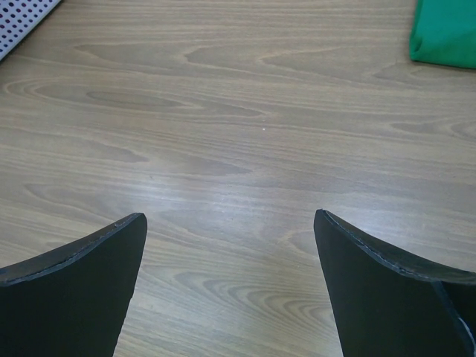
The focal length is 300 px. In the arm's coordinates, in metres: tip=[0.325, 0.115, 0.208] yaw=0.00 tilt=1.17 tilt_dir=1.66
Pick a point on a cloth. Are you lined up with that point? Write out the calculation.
Cloth: at (443, 33)
Going straight down, the gripper lands at: (272, 243)
Gap right in the picture ~ 0.186 m
Gap up in the picture ~ 0.198 m
Picture right, in the arm's axes = (cos(yaw), sin(yaw)) = (cos(0.00), sin(0.00)) = (1.000, 0.000)
Picture up, in the arm's axes = (-sin(yaw), cos(yaw)) = (0.000, 1.000)
Move = gap right * picture right + gap up * picture up = 0.186 * (1.000, 0.000) + 0.198 * (0.000, 1.000) = (0.186, 0.198) m
New position = tip + move = (0.325, 0.115) + (0.186, 0.198) = (0.511, 0.313) m
Length of the move = sqrt(0.186**2 + 0.198**2) = 0.272 m
Lined up (within 0.02 m)? 0.272 >= 0.02, so no
